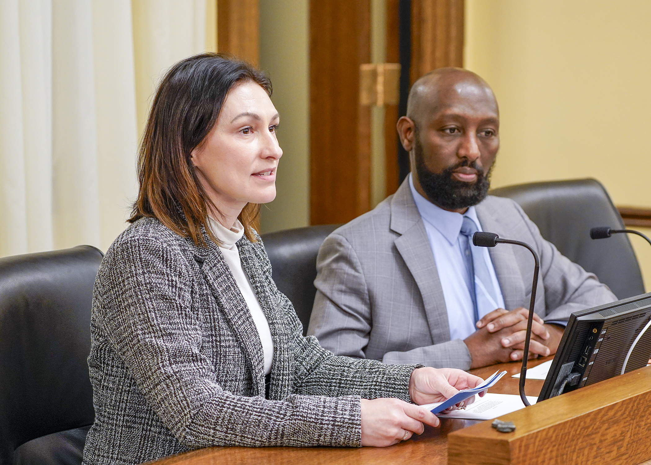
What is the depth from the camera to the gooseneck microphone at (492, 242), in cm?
473.7
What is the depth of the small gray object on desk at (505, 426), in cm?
375.7
